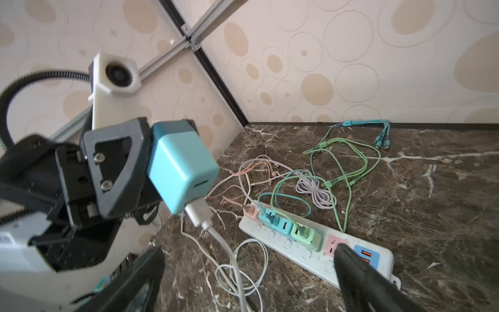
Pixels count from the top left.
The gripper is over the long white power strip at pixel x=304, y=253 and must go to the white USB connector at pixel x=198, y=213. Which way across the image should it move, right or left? Left
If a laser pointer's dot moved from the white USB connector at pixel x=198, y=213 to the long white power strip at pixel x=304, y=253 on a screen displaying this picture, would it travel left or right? Right
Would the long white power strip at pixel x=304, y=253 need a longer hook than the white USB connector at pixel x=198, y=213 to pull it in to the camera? Yes
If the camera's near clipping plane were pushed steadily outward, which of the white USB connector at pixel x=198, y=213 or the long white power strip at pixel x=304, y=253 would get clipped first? The white USB connector
